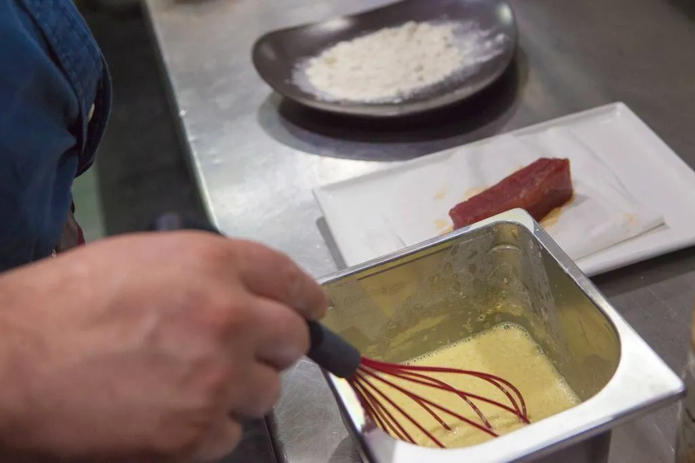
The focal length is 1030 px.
- Width across the raw fish fillet at <520, 194>, please.
1. 1.4 inches
2. 3.0 inches
- 1
- Estimate the physical length of the flour pile at <397, 61> from the picture.
1. 7.3 inches
2. 15.7 inches
- 1
- Which is nearest the camera out of the raw fish fillet at <520, 194> and the flour pile at <397, 61>?
1. the flour pile
2. the raw fish fillet
- 2
- Estimate how far from the lens the black whisk handle at <319, 333> is.
1. 28.6 inches
2. 19.9 inches
- 2
- So how far is the flour pile at <397, 61> from the raw fish fillet at <520, 194>?
1. 17.0 inches
2. 5.7 inches
3. 9.9 inches
4. 3.3 inches
- 3
